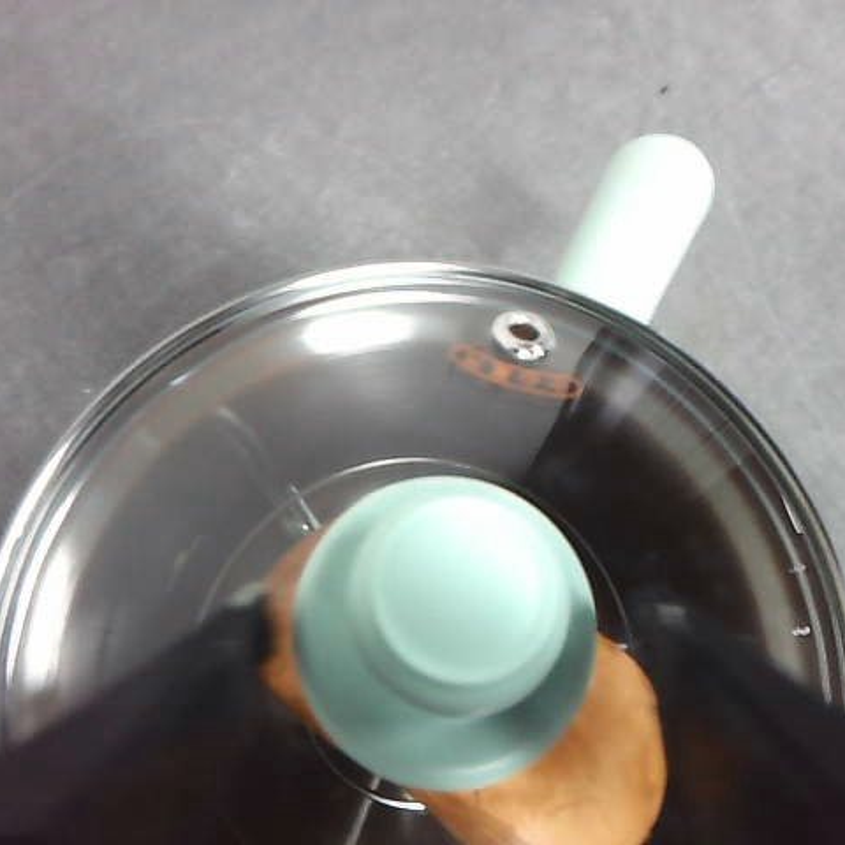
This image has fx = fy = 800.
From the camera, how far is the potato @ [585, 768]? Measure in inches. Around 5.0 in
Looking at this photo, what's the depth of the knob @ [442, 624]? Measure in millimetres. Around 107 mm
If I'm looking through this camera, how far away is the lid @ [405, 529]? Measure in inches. Around 4.4 in
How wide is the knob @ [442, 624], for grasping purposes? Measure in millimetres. Around 47 mm
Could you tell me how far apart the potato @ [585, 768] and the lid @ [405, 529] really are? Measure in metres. Around 0.052 m
